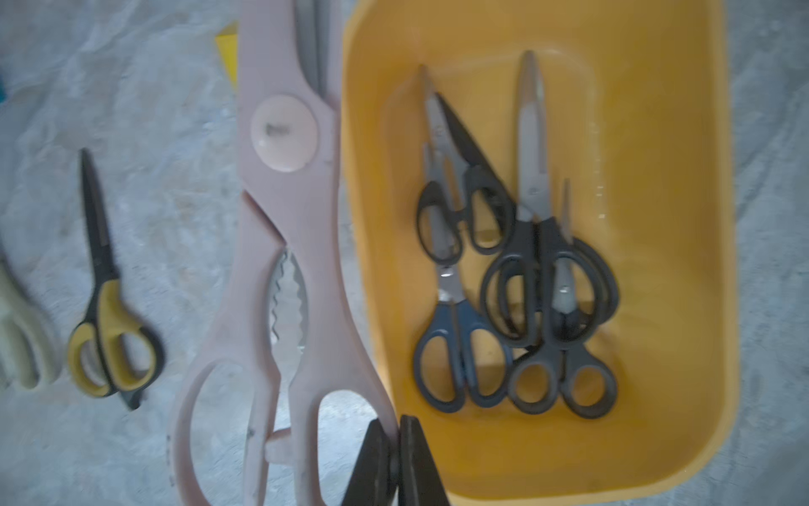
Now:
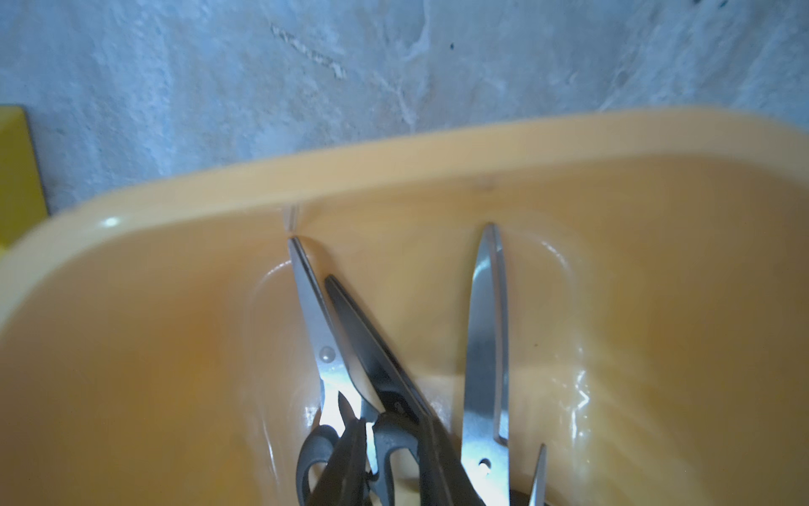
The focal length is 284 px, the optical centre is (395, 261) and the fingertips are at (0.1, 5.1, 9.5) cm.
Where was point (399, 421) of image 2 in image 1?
[479, 168]
